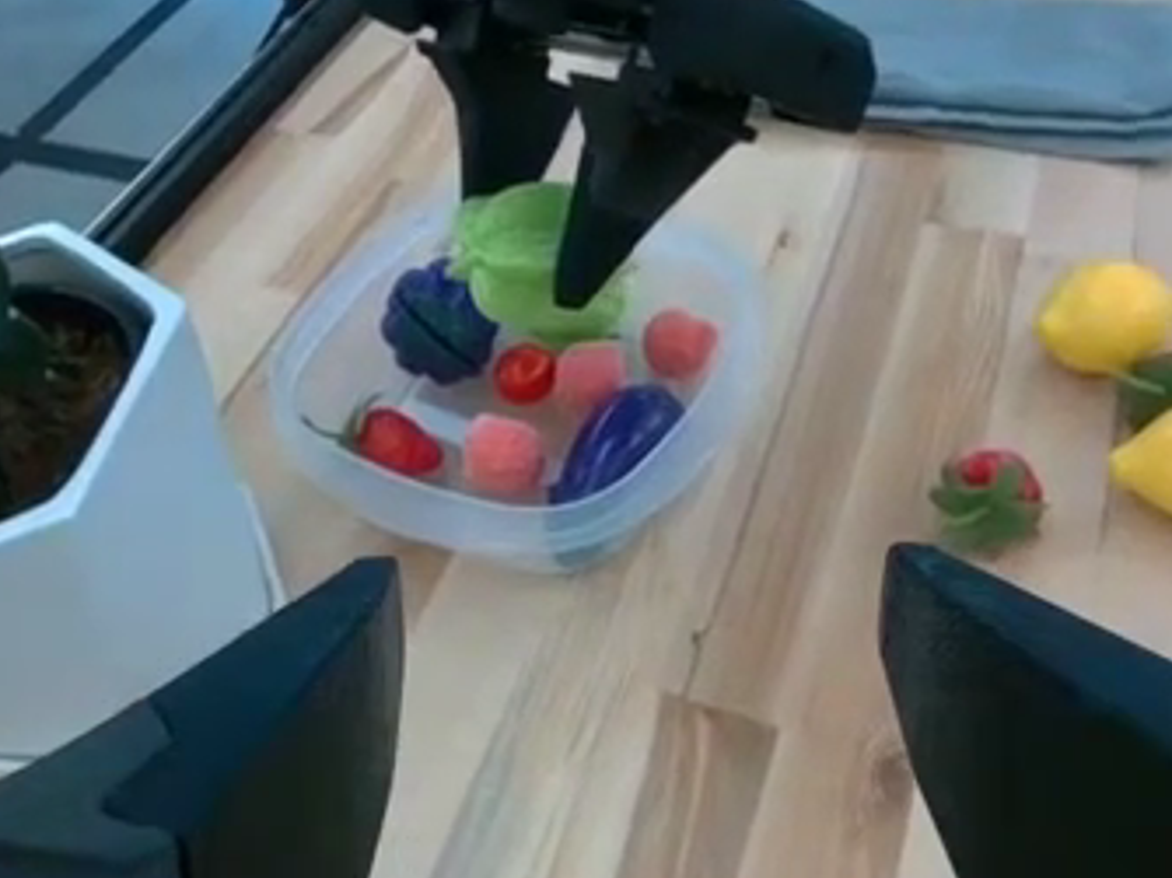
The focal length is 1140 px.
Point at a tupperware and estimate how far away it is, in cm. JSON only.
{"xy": [337, 372], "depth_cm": 46.6}
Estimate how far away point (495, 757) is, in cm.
37.1
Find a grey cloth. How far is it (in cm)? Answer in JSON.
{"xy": [1016, 71], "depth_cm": 56.8}
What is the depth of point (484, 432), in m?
0.423
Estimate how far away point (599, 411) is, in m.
0.424
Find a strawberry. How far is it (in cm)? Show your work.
Location: (991, 508)
Edge pixels: (943, 514), (1040, 485)
Size in the image = √((1040 − 943)² + (514 − 485)²) = 101 px
Real size ≈ 3.3 cm
Depth = focal length × real size / size in the image = 1140 × 3.3 / 101 = 37.2 cm
